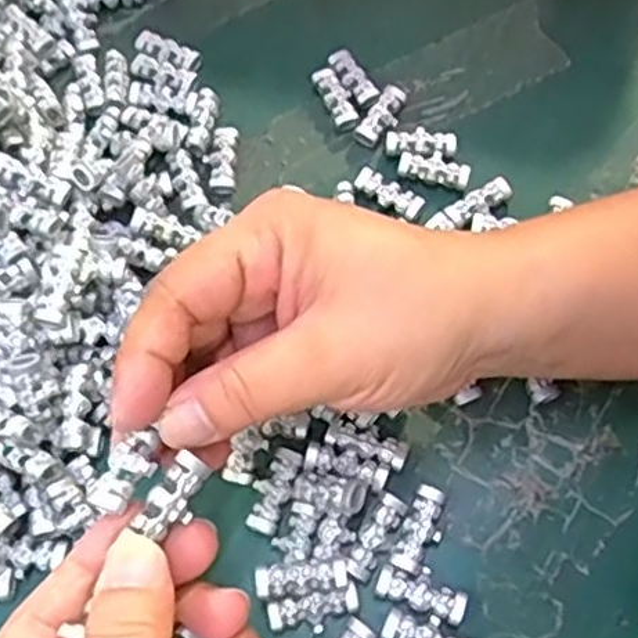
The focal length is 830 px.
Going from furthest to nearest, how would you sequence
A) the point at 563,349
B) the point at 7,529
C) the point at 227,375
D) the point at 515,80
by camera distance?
the point at 515,80
the point at 7,529
the point at 563,349
the point at 227,375

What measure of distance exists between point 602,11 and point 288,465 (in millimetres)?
264

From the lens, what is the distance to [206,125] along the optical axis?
0.354 m

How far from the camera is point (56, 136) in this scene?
34.8 centimetres

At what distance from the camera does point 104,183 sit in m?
0.330

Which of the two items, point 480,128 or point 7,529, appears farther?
point 480,128

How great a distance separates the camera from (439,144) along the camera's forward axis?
13.69 inches

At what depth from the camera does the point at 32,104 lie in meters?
0.350

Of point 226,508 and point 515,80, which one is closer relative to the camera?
point 226,508

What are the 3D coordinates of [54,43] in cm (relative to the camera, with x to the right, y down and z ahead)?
(-11.8, -12.3, 37.0)

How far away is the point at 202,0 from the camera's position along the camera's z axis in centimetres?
39.3

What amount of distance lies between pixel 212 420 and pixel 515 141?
198mm

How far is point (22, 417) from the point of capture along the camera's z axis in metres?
0.287

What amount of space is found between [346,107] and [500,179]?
0.075 m

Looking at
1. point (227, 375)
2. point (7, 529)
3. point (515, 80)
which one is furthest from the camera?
point (515, 80)

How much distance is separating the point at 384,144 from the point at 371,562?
6.82 inches

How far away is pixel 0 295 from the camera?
29.9 cm

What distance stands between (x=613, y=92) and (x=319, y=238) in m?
0.209

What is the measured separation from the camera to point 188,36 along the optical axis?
15.03 inches

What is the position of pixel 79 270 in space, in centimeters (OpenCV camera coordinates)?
(-8.6, -1.8, 30.1)

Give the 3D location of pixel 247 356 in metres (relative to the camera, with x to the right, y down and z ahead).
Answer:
(-0.020, 0.010, 0.232)

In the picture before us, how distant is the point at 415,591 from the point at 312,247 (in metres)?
0.123

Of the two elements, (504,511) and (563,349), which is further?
(504,511)
